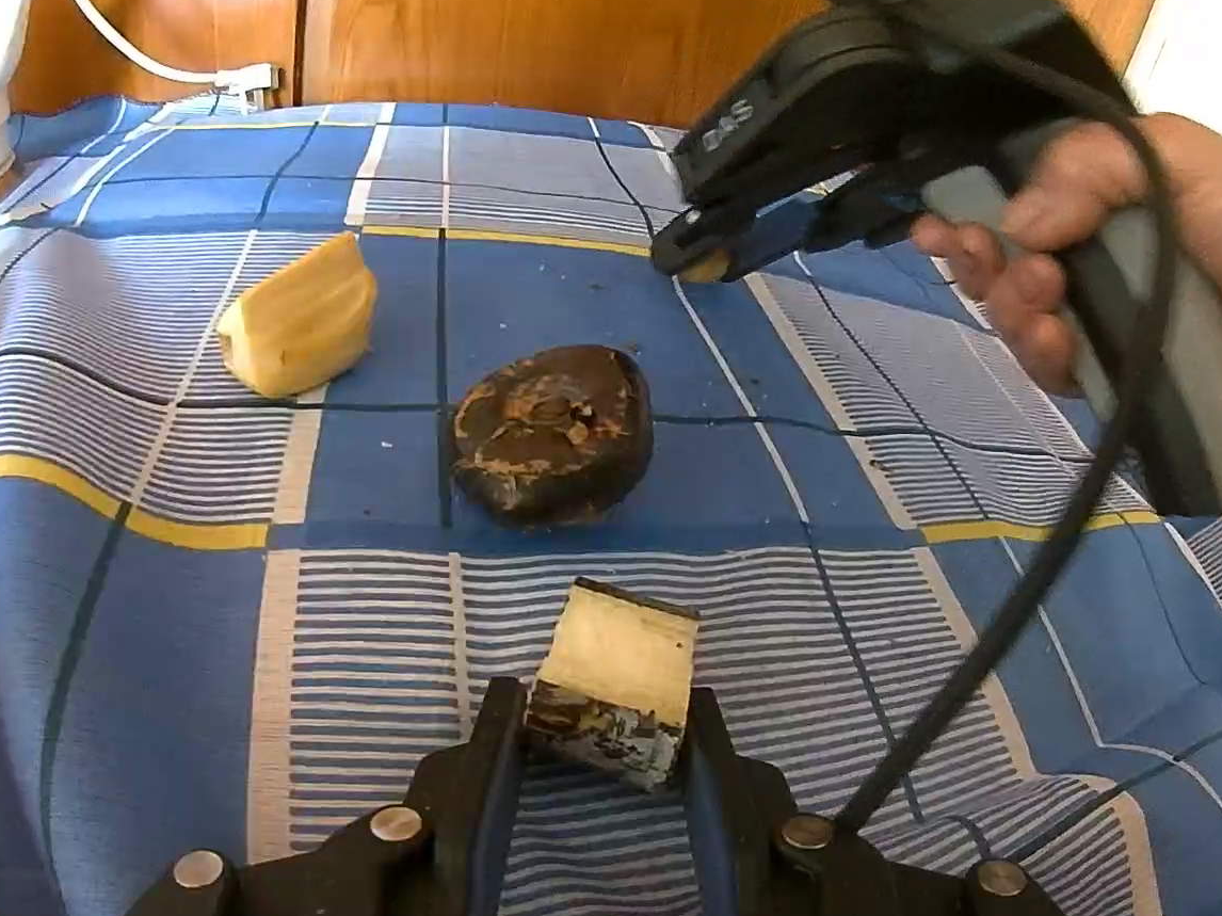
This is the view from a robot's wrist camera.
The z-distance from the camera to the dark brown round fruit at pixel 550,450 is 13.6 cm.
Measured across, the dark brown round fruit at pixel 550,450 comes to 4.5 cm.
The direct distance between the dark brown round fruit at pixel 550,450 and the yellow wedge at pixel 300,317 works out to 8.0 cm.
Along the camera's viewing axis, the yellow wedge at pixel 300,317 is 15.2 cm out.
